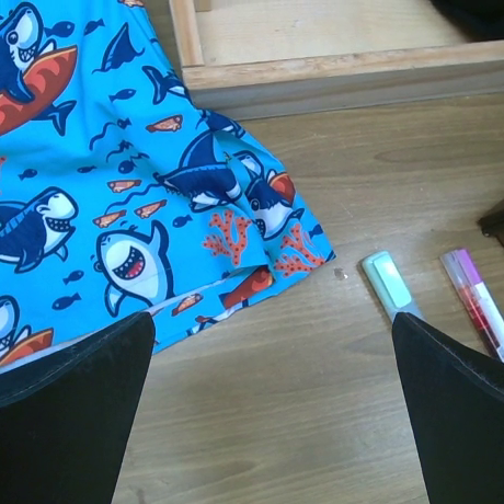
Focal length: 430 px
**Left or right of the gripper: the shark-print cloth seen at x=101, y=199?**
Left.

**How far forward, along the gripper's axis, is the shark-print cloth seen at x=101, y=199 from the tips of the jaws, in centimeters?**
15.7 centimeters.

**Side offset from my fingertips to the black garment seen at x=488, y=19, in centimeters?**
Right 17.1 centimeters.

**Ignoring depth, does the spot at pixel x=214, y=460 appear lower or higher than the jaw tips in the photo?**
Lower.

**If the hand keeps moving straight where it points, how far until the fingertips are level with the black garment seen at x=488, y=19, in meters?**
0.302 meters.

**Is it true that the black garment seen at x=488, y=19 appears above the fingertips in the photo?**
Yes.

